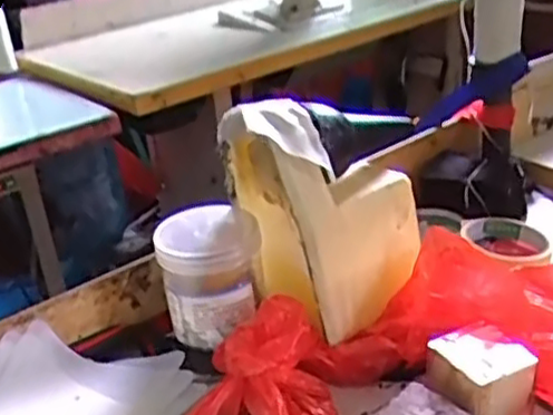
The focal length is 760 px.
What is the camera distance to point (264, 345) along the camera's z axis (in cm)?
57.0

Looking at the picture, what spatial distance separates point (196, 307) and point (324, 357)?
114mm

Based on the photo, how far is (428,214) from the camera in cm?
88.7

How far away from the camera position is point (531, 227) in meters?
0.812

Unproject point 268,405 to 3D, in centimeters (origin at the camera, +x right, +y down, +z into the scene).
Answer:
(-0.6, 13.2, 50.7)

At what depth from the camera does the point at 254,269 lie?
2.300 ft

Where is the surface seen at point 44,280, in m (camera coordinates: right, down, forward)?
(-0.567, 0.178, 1.873)

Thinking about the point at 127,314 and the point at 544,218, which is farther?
the point at 544,218

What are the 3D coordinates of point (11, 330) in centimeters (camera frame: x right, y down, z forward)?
(-21.7, 10.1, 63.1)

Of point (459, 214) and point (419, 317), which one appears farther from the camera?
point (459, 214)

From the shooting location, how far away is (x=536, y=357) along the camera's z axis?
0.538 metres

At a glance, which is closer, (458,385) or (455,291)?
(458,385)

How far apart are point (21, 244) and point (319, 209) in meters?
1.517

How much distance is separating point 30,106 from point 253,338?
58.45 inches

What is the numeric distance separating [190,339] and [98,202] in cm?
139.4

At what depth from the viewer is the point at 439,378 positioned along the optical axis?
56.8 cm

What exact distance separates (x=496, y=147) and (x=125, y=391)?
554mm

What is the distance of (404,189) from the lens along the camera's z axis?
25.30 inches

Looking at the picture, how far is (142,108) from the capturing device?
1.499m

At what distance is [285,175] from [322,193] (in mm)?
33

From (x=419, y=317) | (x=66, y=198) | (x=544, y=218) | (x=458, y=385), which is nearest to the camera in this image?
(x=458, y=385)

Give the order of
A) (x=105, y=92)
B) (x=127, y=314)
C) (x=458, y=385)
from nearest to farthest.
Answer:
(x=458, y=385)
(x=127, y=314)
(x=105, y=92)

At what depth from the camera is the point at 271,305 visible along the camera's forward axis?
61.2 cm
